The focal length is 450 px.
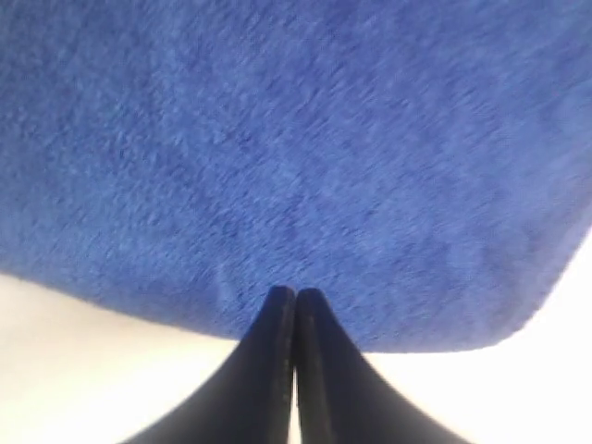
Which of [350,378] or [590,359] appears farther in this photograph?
[590,359]

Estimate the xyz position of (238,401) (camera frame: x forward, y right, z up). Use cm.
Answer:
(6.8, -0.8, -3.0)

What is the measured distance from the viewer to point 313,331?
92mm

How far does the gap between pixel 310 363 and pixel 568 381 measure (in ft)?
0.624

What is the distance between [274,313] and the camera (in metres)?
0.100

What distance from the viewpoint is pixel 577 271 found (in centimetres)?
17.8

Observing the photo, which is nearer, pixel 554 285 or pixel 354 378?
pixel 354 378

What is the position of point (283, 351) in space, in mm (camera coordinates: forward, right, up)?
(85, -2, -28)

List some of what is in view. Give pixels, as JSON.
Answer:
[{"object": "towel", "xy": [305, 139]}]

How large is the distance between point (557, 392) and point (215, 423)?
213 mm

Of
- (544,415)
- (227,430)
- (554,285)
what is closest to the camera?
(227,430)

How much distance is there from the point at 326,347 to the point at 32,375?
10.7 cm

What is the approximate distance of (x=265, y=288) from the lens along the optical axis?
0.148m

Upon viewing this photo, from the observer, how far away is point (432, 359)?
0.186m

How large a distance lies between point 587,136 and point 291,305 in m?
0.111

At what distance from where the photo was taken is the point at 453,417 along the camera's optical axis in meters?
0.207

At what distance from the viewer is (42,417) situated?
0.495ft

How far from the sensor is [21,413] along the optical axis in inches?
5.83
